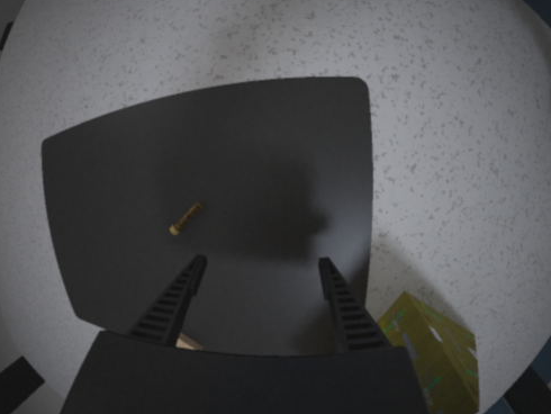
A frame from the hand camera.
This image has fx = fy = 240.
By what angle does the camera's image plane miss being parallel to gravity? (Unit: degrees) approx. 77°
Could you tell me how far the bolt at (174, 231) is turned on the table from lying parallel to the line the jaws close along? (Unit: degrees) approx. 41°
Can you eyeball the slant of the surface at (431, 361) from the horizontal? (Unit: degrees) approx. 90°
